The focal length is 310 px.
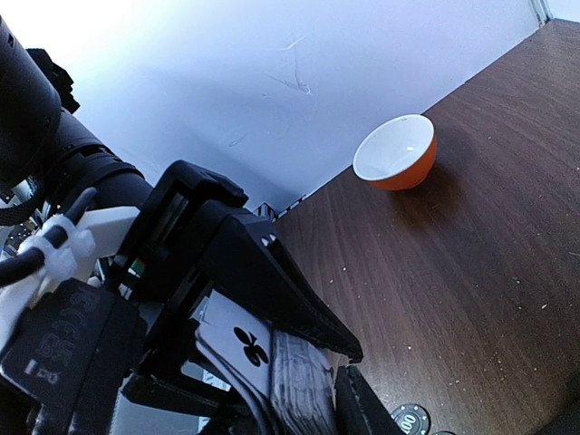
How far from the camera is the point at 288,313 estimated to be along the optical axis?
0.324ft

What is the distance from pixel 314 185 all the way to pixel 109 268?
1.724 ft

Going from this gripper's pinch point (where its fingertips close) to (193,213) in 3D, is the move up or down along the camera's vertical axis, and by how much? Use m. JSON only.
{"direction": "up", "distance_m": 0.055}

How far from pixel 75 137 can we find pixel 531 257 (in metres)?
0.342

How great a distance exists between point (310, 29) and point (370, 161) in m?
0.246

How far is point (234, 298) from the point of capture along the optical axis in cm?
9.7

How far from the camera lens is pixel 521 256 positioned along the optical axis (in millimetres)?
224

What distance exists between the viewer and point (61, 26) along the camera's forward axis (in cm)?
37.6

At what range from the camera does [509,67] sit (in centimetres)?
37.1

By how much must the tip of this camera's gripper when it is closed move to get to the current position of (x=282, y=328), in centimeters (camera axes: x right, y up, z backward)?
(-0.6, 1.7, -0.7)

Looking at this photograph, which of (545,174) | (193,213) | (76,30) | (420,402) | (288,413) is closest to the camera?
(288,413)

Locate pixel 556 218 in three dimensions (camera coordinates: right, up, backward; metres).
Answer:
(0.244, -0.003, -0.214)

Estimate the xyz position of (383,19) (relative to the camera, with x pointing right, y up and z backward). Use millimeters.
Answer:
(150, 329, -430)

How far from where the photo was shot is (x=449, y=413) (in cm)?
18.7

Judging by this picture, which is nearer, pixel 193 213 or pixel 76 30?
pixel 193 213

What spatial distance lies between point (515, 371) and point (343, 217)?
0.307 metres

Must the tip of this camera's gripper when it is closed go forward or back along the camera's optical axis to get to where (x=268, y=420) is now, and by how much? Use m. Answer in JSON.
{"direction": "back", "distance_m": 0.026}

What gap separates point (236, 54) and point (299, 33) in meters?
0.109

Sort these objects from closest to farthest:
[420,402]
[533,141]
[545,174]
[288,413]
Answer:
[288,413], [420,402], [545,174], [533,141]

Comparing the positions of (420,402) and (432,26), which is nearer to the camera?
(420,402)

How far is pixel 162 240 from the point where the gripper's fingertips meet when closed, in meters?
0.068

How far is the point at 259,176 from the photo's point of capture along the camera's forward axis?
593mm

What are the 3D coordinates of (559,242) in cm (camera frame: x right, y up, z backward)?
(23.4, -2.4, -20.1)

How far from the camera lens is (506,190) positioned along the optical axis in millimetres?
273

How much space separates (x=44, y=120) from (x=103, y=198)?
4.2cm

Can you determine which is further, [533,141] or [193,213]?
[533,141]

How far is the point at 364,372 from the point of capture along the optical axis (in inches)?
10.45
